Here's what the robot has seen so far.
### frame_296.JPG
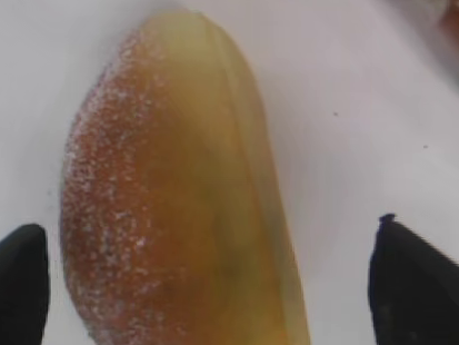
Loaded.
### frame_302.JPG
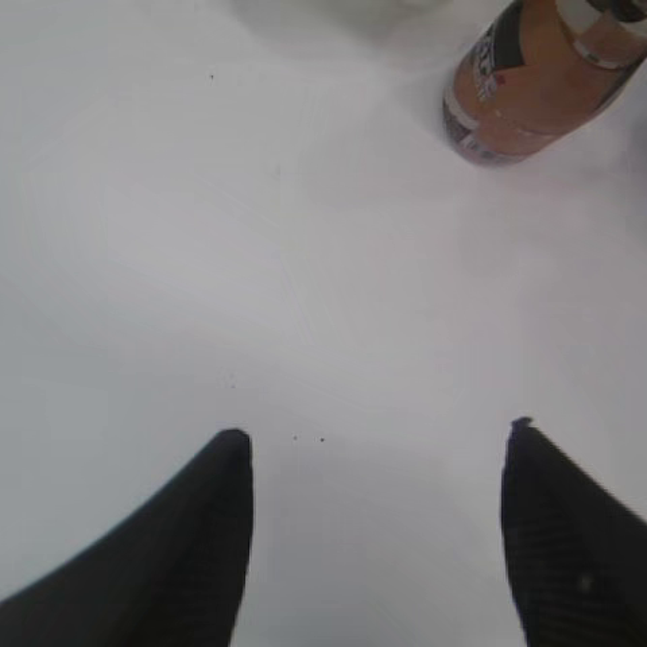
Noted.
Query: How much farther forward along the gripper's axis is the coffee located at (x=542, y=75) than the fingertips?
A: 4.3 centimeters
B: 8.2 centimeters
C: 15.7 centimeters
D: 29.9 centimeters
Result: C
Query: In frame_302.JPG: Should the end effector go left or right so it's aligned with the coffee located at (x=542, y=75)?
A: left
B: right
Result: B
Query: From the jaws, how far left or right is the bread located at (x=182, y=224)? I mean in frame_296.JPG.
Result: Left: 0.6 centimeters
